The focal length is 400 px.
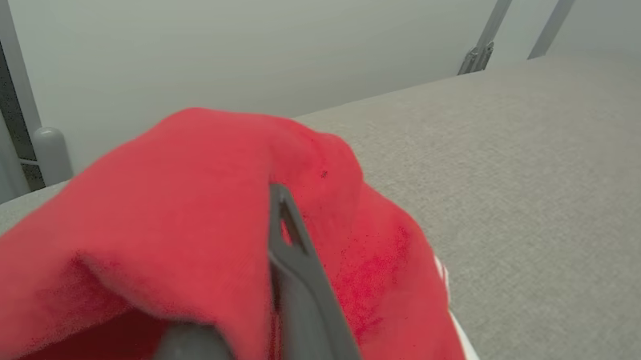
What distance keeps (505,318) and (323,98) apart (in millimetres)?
637

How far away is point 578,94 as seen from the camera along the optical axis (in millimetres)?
521

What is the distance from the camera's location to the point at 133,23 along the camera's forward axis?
466 millimetres

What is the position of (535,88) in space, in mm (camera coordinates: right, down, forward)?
(263, -114, 521)

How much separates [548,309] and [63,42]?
0.529 meters

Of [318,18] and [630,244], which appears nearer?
[630,244]

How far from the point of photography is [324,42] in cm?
71.6

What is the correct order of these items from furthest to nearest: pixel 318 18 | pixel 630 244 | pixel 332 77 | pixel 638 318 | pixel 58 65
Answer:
pixel 332 77, pixel 318 18, pixel 58 65, pixel 630 244, pixel 638 318

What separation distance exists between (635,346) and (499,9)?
992 mm

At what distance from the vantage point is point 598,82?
573 mm

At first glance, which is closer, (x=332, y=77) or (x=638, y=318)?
(x=638, y=318)

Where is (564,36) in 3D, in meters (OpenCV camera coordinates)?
(0.569, -0.339, 0.990)

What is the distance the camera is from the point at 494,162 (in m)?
0.361

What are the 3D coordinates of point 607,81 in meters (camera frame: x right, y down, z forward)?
(0.392, -0.136, 0.585)

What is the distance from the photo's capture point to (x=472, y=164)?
0.354 metres

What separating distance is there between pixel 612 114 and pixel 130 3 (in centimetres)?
58.5

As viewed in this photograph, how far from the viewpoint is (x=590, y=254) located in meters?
0.291

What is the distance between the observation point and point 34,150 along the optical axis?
0.472 m

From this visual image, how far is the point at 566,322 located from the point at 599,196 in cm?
15.1

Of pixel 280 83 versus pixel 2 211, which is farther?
pixel 280 83

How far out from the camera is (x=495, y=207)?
31.2cm

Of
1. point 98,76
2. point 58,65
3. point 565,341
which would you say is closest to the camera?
point 565,341

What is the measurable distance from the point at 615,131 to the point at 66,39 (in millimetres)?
623
